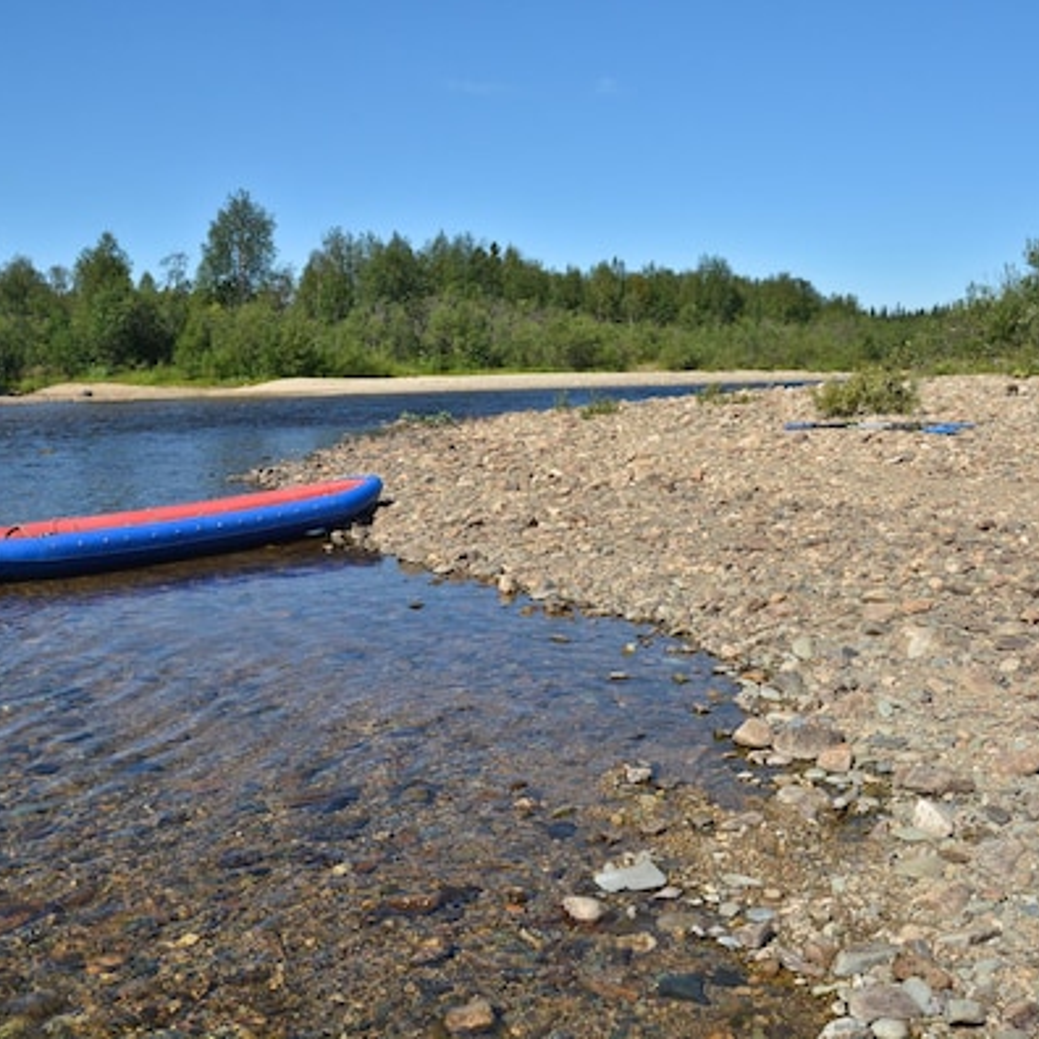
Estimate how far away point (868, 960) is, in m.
5.480
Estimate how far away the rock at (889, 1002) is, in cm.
507.8
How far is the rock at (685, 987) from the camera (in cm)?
547.3
